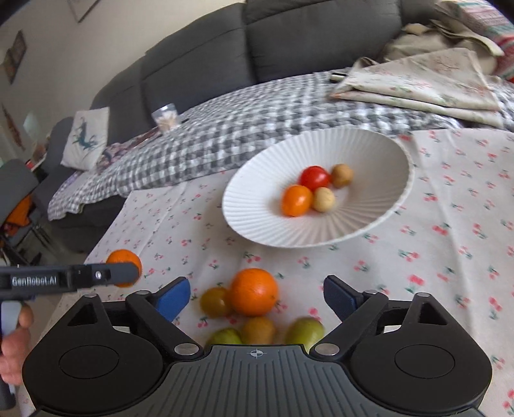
Prompt: Grasp planning: width of the orange tomato located at column 297, row 199, in cm?
Response: 3.1

Prompt: If I drew a straight line from the white ribbed bowl located at column 382, row 167 to the orange tomato located at column 297, row 199, how long would it be, in cm?
Response: 10.5

Prompt: How wide is the red tomato located at column 314, row 177 from the gripper's point of view, in cm?
Response: 3.3

Prompt: The red tomato located at column 314, row 177 to the green fruit located at column 225, row 336, how far, in cm?
Response: 19.0

